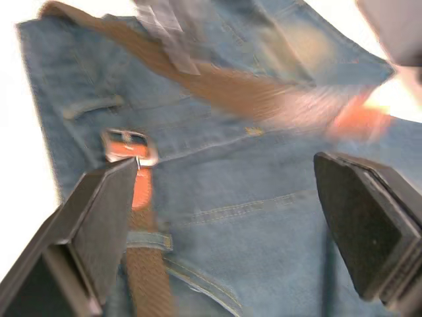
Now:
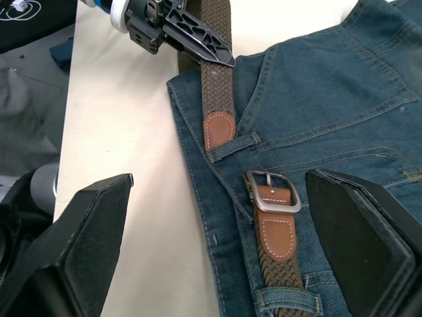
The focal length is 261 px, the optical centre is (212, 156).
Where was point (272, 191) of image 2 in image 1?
[128, 148]
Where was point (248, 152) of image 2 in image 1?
[109, 113]
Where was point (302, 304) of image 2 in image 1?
[152, 243]
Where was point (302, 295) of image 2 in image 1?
[152, 236]
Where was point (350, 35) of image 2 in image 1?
[213, 10]
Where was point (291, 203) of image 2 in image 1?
[147, 158]
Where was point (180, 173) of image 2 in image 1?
[33, 136]
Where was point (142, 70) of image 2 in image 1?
out of view
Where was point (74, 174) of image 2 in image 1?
out of view
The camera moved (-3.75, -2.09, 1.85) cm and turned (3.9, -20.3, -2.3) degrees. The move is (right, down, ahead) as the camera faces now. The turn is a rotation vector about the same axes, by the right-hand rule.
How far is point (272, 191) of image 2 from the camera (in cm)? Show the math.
In image 1: (128, 148)
Lens distortion: small
Corrected for the turn = (128, 148) rotated by (-3.9, 20.3, 2.3) degrees = (223, 165)
Disparity in x = 223 − 272 = -49 px
Pixels from centre = 223 − 212 = 11 px
Depth = (focal length × move right − pixels from centre × move ahead) / disparity = (261 × (-3.75) − 11 × 1.85) / (-49) = (-978.75 − 20.35) / (-49) = -999.1 / (-49) = 20.4 cm
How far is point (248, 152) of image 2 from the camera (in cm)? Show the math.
In image 1: (109, 113)
Lens distortion: small
Corrected for the turn = (109, 113) rotated by (-3.9, 20.3, 2.3) degrees = (208, 132)
Disparity in x = 208 − 248 = -40 px
Pixels from centre = 208 − 212 = -4 px
Depth = (focal length × move right − pixels from centre × move ahead) / disparity = (261 × (-3.75) − (-4) × 1.85) / (-40) = (-978.75 − (-7.4)) / (-40) = -971.35 / (-40) = 24.3 cm
